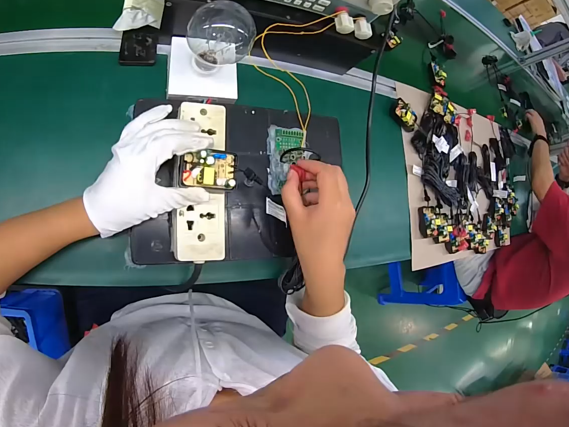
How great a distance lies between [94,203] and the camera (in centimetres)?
25.8

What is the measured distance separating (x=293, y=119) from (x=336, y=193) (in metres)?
0.14

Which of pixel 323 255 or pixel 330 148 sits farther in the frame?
pixel 330 148

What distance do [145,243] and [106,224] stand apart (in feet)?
0.18

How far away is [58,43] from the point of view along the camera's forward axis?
0.902 feet

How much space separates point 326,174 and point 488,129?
2.292 ft

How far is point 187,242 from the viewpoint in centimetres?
30.2

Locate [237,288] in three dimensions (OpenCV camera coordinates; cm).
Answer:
(-8.1, 13.1, 51.9)

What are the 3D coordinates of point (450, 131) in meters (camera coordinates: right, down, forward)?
(0.368, -0.174, 0.593)

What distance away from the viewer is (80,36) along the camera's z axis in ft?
0.95

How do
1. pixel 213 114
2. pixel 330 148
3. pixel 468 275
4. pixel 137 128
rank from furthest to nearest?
pixel 468 275 → pixel 330 148 → pixel 213 114 → pixel 137 128

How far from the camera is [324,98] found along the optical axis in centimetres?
46.6

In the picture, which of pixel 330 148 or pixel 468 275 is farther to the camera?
pixel 468 275

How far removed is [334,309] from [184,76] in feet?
1.12

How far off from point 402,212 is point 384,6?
34.5 cm

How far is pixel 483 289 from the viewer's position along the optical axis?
3.272 ft

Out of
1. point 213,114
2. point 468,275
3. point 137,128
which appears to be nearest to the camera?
point 137,128

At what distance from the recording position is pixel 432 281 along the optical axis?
1.64 m

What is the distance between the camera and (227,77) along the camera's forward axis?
0.36 meters

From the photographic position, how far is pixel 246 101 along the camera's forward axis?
0.37m

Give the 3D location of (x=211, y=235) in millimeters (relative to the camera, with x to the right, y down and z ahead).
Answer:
(-75, 23, 311)

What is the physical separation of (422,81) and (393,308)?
1351mm
